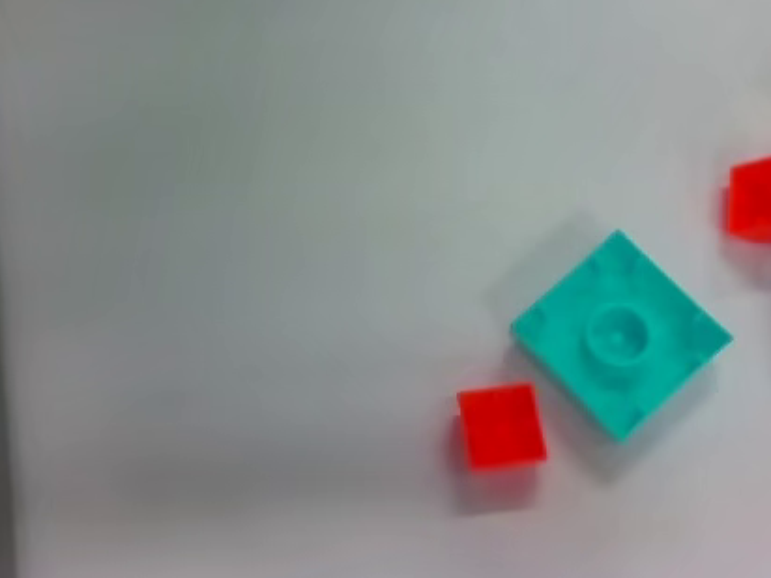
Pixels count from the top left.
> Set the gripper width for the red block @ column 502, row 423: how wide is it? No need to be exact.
16 millimeters
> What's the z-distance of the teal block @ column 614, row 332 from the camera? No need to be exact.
237 millimeters
